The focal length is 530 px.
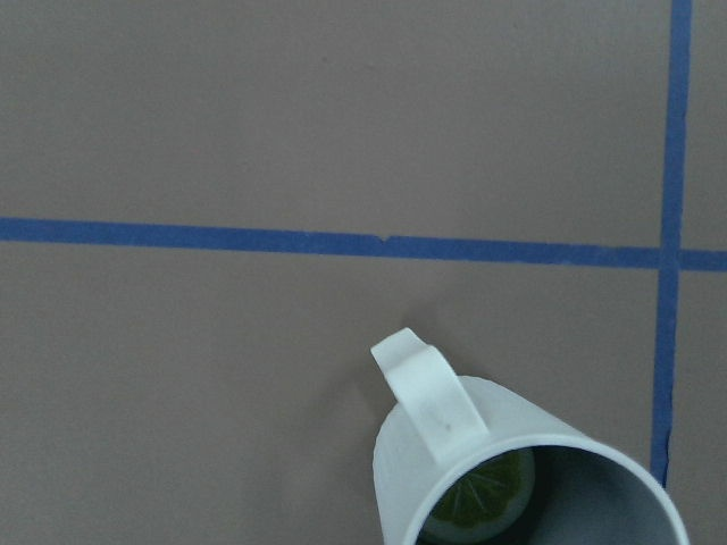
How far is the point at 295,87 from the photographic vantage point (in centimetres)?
23.3

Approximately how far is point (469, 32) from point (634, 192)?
10.6 centimetres

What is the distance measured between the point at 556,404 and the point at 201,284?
0.554 feet

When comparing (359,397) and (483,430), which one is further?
(359,397)

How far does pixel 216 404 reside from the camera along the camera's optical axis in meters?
0.231

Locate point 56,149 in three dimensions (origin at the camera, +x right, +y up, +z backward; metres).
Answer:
(-0.132, 0.054, -0.226)

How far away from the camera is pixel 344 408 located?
23.5 centimetres

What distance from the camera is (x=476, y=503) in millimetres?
219

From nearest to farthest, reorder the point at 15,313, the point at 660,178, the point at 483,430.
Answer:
the point at 483,430
the point at 15,313
the point at 660,178

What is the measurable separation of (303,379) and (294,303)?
0.112 ft

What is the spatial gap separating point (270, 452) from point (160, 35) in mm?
189

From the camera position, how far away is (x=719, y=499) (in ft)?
0.820

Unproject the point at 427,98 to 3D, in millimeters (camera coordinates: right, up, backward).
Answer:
(29, 80, -238)

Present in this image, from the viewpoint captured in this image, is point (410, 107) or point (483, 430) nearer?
point (483, 430)

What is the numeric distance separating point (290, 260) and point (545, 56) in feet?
0.491

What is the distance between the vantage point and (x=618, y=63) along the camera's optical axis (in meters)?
0.244

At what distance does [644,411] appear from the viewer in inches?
9.67

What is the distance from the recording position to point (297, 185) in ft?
0.767

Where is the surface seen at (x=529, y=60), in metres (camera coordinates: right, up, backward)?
(0.076, 0.098, -0.241)

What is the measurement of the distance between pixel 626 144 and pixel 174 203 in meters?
0.207

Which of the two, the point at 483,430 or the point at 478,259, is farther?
the point at 478,259

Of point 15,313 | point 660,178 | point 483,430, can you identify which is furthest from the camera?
point 660,178

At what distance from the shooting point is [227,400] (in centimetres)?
23.1
